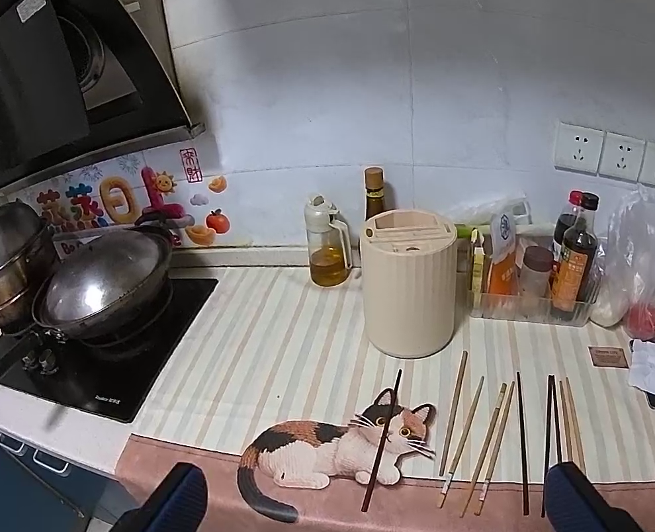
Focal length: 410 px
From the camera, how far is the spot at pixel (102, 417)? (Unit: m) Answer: 0.576 meters
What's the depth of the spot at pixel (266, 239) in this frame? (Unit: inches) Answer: 33.4 inches
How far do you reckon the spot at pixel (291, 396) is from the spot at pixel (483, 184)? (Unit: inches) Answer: 18.9 inches
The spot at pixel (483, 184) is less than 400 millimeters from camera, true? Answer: no
